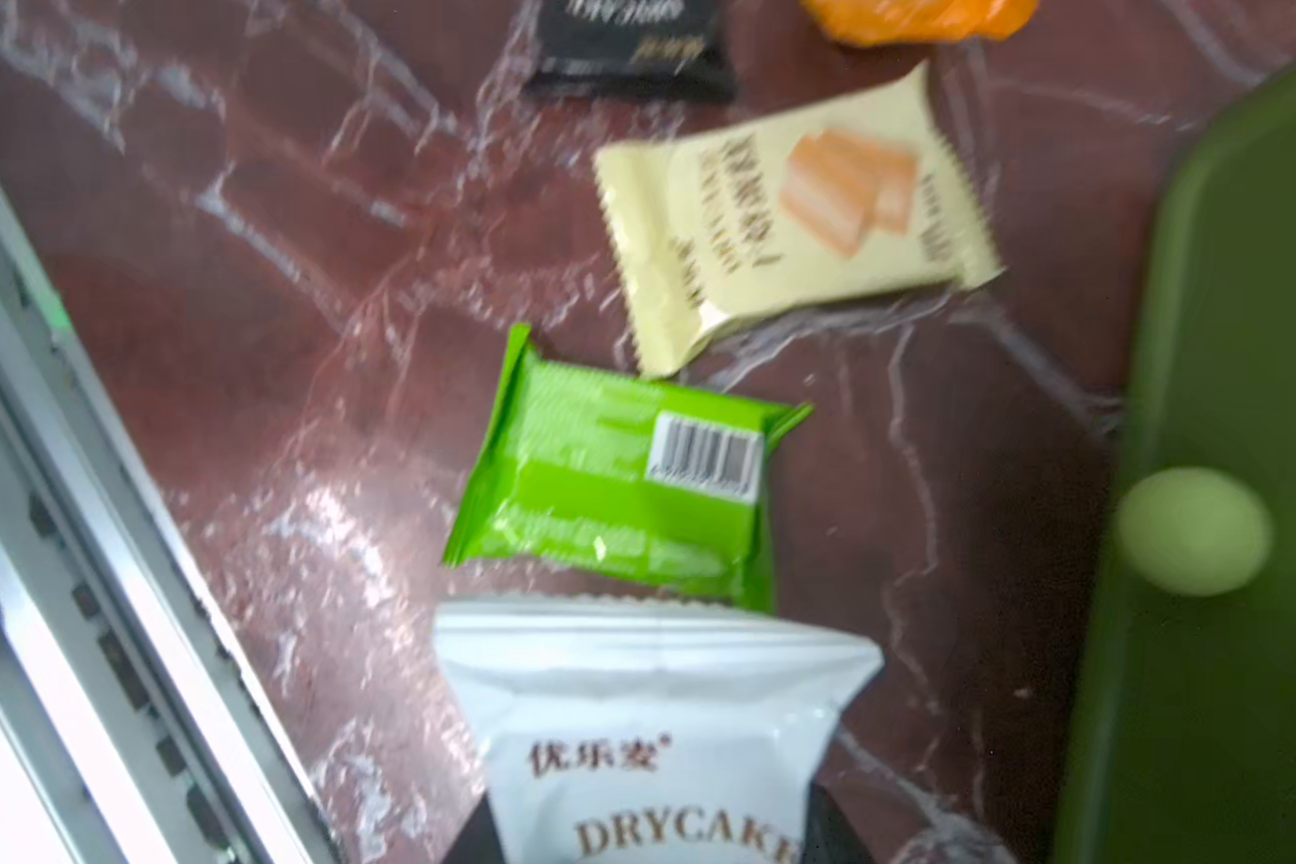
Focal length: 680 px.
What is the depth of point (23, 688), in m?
0.161
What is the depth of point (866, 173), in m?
0.161
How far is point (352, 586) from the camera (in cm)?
16.5
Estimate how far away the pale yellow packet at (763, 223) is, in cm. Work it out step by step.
Physical span ≈ 8.6 cm
Opposite edges: (619, 265), (960, 168)
Span in pixels = √((960 − 619)² + (265 − 168)²) = 355 px
Depth = focal length × physical span ÷ span in pixels = 680 × 8.6 ÷ 355 = 16.5 cm
